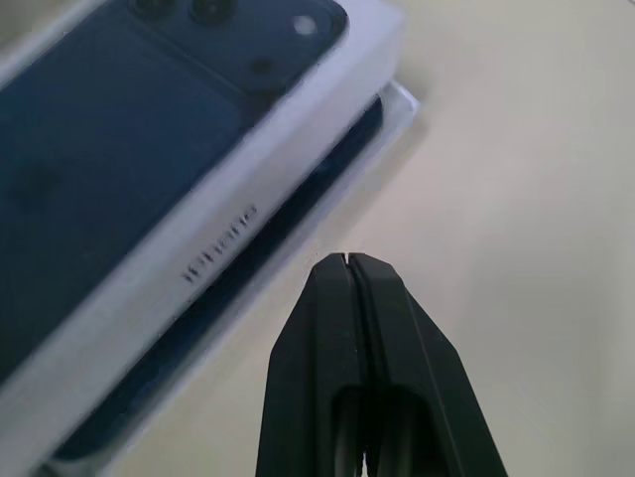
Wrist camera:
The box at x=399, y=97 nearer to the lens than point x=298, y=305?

Nope.

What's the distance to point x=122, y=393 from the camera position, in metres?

Approximately 0.121 m.

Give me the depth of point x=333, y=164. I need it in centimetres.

Approximately 15.0 cm.

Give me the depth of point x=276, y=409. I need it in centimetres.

Approximately 5.7 cm.

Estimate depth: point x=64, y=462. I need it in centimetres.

Approximately 11.6 cm.

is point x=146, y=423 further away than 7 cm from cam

Yep.

